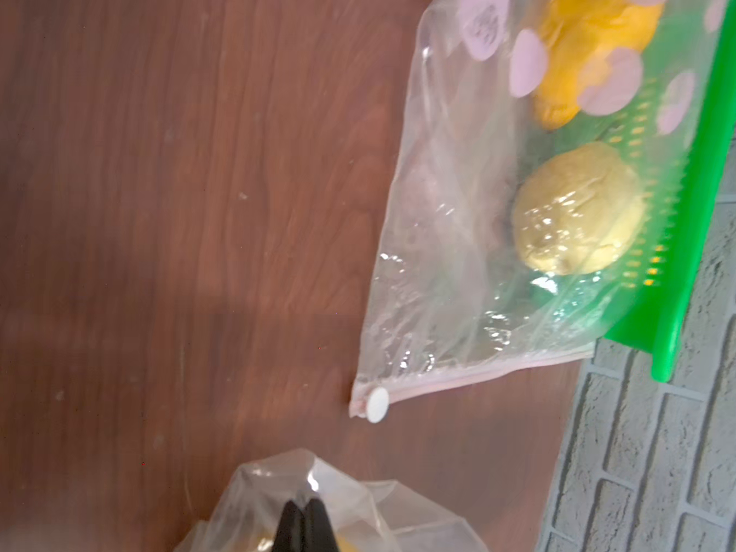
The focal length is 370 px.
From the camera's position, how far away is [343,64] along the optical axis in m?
0.137

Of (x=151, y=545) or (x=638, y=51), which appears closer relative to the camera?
(x=151, y=545)

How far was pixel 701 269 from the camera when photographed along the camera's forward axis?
0.600m

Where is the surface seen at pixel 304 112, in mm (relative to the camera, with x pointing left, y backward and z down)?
(22, -126, -51)

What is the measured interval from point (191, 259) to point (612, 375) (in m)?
0.687

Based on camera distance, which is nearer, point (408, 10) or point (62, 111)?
point (62, 111)

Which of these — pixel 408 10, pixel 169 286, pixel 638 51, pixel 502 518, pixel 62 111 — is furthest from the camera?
pixel 502 518

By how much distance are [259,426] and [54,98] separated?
10.7 cm

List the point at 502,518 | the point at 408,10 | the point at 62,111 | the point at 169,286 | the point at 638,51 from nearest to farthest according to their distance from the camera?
the point at 62,111 < the point at 169,286 < the point at 408,10 < the point at 638,51 < the point at 502,518

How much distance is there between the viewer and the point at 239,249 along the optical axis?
4.38 inches

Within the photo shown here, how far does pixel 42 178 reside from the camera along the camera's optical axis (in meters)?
0.070

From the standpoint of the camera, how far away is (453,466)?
0.923 feet

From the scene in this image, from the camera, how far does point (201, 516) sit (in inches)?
4.38

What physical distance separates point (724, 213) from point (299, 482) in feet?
2.300

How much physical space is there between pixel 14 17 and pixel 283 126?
69mm

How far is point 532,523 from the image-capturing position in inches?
21.72

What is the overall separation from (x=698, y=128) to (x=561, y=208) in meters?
0.087

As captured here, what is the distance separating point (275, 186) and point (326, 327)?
0.057m

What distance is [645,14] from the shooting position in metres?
0.194

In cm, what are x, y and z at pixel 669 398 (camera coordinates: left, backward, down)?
(-41.5, -58.6, 16.5)

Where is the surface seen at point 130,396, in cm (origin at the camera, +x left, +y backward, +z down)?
(6.5, -8.9, 3.1)

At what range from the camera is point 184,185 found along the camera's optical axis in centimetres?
9.5

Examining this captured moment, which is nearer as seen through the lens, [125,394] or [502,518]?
[125,394]
